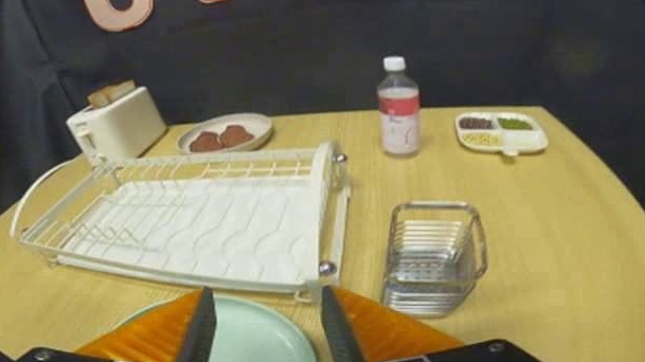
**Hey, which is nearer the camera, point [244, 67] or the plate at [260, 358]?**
plate at [260, 358]

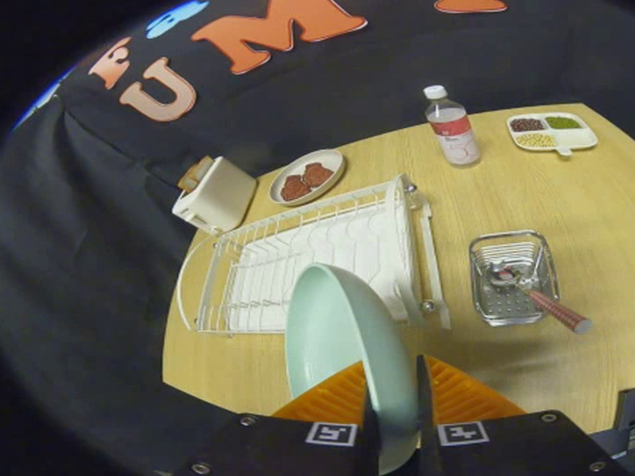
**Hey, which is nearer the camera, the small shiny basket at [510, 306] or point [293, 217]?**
small shiny basket at [510, 306]

